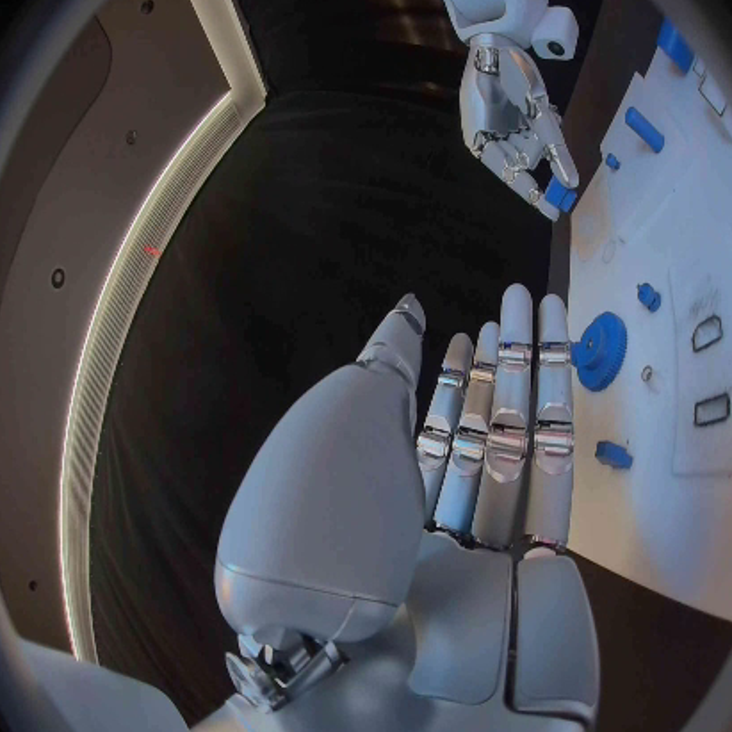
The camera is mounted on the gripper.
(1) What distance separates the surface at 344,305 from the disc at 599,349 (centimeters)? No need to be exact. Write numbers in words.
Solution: Fifty-eight centimetres
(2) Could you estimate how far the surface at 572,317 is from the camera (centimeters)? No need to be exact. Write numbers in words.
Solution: Twenty-three centimetres
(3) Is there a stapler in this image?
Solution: No
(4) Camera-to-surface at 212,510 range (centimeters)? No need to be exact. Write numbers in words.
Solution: Fifty-nine centimetres
